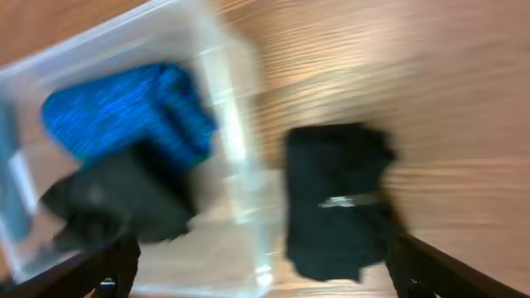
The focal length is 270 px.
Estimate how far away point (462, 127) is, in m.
0.28
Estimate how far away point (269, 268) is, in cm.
39.6
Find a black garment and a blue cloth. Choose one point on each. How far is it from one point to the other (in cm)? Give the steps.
Black garment: pixel (339, 156), depth ≈ 27.9 cm
Blue cloth: pixel (137, 106), depth ≈ 33.0 cm
Offset in the image plane ≈ 24.3 cm
Depth offset = 33.0 - 27.9 = 5.1 cm
Straight-line distance = sqrt(offset in the image plane^2 + depth offset^2) = sqrt(24.3^2 + 5.1^2) = 24.8 cm
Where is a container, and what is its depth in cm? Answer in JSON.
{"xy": [212, 264], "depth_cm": 43.0}
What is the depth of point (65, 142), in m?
0.38
